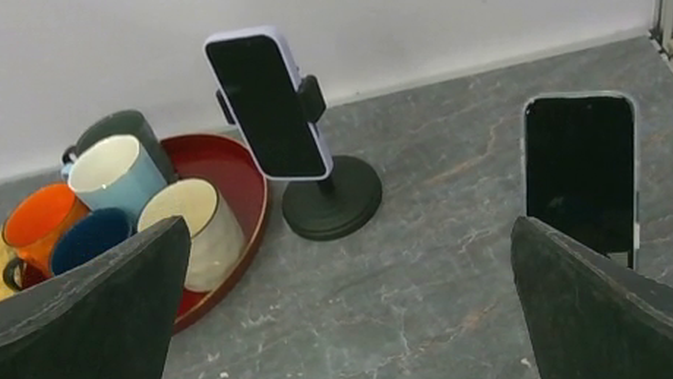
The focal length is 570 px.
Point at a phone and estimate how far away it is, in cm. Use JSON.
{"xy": [581, 138], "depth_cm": 37.9}
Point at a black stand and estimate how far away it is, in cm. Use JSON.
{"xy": [326, 208], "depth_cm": 61.0}
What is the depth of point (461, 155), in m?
0.631
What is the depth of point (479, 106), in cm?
67.9
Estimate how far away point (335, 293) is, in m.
0.550
